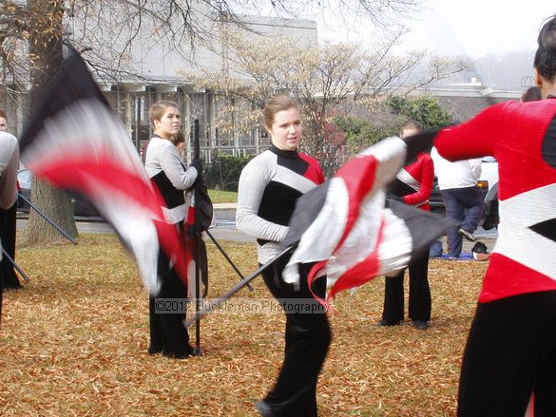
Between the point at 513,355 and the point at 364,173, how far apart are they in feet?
3.75

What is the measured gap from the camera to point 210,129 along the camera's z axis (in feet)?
116

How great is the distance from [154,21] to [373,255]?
1370 centimetres

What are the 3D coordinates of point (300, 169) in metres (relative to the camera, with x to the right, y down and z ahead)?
(0.13, -0.22, 4.93)

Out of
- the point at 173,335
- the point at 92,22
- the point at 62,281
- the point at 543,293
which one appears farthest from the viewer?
the point at 92,22

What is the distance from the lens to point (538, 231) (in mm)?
2847

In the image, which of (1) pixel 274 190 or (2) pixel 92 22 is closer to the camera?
(1) pixel 274 190

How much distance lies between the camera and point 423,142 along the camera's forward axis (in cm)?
333

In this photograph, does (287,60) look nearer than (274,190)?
No

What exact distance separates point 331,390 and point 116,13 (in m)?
12.3

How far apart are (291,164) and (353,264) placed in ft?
3.60

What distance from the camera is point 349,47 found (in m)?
27.9

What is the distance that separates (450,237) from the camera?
13.3 m

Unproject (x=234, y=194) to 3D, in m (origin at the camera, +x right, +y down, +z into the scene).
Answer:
(-1.58, -0.52, 30.91)

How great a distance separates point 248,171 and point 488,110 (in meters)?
2.08

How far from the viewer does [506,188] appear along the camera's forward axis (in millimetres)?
2943

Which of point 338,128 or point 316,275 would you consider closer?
point 316,275

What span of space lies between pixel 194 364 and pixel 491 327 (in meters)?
4.21

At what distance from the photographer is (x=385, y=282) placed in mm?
8587

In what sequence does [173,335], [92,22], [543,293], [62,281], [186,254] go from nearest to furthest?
[543,293] < [186,254] < [173,335] < [62,281] < [92,22]

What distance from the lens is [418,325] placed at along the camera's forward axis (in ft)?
27.2

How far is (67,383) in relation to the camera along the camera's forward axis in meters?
6.20

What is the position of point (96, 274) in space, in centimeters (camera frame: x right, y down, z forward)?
(-249, 90, 1167)
